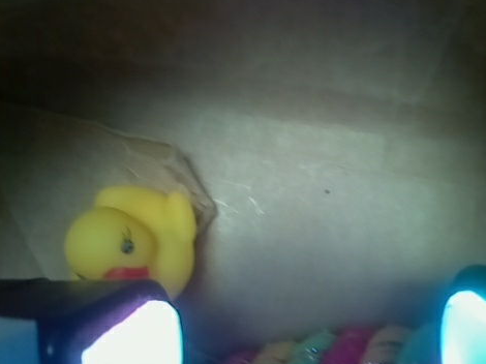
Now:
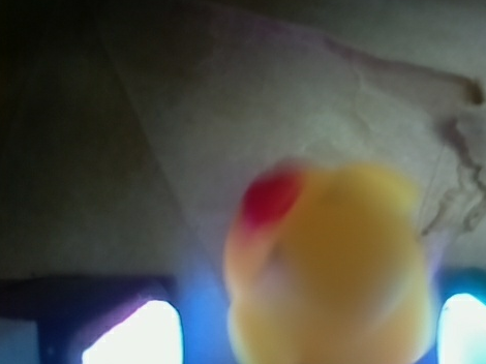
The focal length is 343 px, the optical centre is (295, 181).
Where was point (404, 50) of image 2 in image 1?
[155, 126]
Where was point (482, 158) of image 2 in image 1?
[205, 188]
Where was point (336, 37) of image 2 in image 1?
[114, 123]
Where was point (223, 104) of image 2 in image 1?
[49, 171]
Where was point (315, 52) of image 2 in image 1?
[101, 133]
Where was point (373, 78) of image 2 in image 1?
[136, 146]
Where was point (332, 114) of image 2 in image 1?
[113, 170]
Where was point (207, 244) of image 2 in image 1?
[43, 259]
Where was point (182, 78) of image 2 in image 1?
[24, 156]
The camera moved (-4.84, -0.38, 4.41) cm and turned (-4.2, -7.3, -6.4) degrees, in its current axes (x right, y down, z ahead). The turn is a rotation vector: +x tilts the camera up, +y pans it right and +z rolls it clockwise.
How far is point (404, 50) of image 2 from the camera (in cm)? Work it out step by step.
Same point in image 1: (155, 126)
Lens distortion: small
Corrected for the turn = (155, 126) rotated by (4.2, 7.3, 6.4) degrees = (210, 90)
Disparity in x = 210 − 404 = -194 px
Pixels from centre = 210 − 295 = -85 px
Depth = (focal length × move right − pixels from centre × move ahead) / disparity = (343 × (-4.84) − (-85) × 4.41) / (-194) = (-1660.12 − (-374.85)) / (-194) = -1285.27 / (-194) = 6.6 cm
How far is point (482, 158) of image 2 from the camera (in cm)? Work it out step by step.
Same point in image 1: (205, 188)
Lens distortion: small
Corrected for the turn = (205, 188) rotated by (4.2, 7.3, 6.4) degrees = (251, 156)
Disparity in x = 251 − 482 = -231 px
Pixels from centre = 251 − 295 = -44 px
Depth = (focal length × move right − pixels from centre × move ahead) / disparity = (343 × (-4.84) − (-44) × 4.41) / (-231) = (-1660.12 − (-194.04)) / (-231) = -1466.08 / (-231) = 6.3 cm
